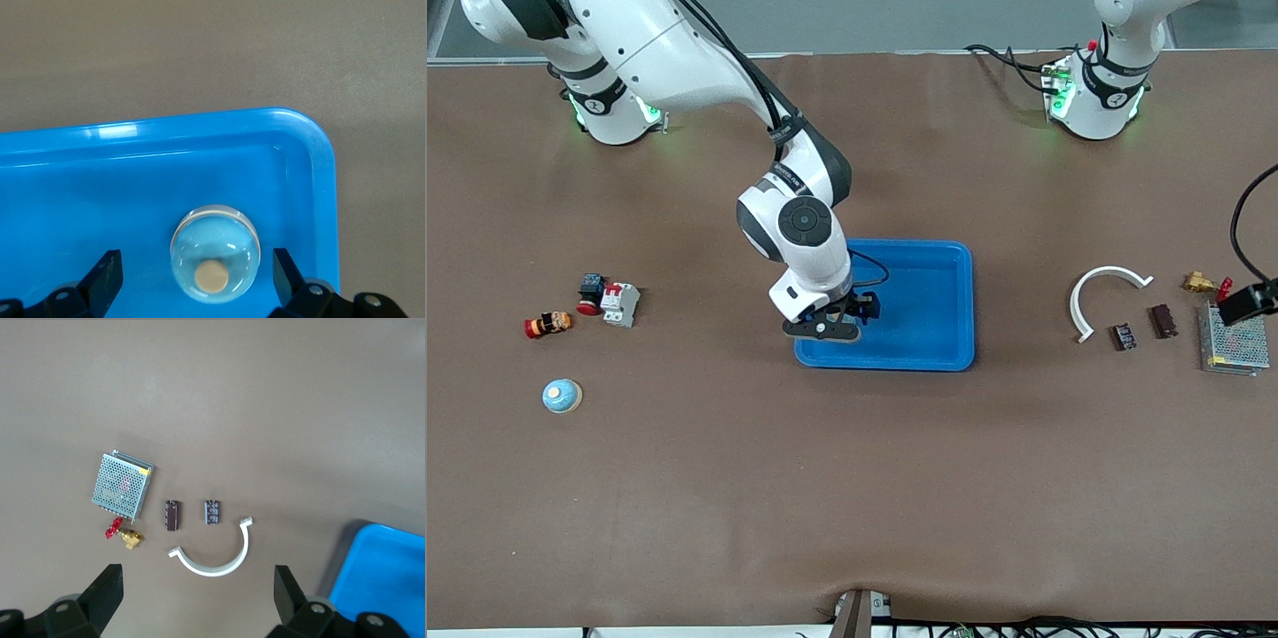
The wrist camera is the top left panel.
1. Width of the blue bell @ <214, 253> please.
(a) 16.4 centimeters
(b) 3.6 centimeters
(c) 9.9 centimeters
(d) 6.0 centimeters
d
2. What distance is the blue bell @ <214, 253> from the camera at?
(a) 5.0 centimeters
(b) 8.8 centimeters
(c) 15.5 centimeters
c
